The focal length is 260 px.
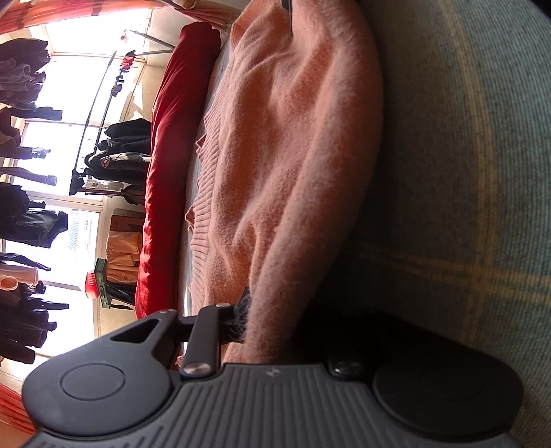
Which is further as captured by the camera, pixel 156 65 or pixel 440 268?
pixel 156 65

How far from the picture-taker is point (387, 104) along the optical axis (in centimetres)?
9.0

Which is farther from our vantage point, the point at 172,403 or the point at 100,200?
the point at 100,200

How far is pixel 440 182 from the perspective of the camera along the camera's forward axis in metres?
0.069

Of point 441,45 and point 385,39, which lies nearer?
point 441,45

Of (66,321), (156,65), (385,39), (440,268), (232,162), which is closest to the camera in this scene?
(440,268)

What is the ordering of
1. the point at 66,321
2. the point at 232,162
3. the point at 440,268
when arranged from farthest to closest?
the point at 66,321 > the point at 232,162 > the point at 440,268

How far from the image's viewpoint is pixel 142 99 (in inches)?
81.04

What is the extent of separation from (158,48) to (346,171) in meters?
2.585

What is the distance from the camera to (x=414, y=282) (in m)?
0.074

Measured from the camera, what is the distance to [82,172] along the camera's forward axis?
1354 millimetres

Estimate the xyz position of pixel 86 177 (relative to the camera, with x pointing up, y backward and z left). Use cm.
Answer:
(38.1, -139.4, 129.2)

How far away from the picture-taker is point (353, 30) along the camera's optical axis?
0.295 feet

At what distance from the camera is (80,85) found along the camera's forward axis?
1763 millimetres

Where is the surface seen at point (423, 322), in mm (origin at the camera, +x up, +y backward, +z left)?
(-29, -68, -48)

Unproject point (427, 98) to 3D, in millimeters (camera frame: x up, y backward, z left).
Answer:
(49, -71, -56)

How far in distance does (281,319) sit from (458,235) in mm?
64

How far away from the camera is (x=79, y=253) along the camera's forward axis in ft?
6.147

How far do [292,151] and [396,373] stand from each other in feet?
0.364

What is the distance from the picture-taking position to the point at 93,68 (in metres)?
1.803

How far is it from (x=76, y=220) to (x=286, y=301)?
254.8cm

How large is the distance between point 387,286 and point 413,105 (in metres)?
0.068

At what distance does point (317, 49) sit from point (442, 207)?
0.337ft
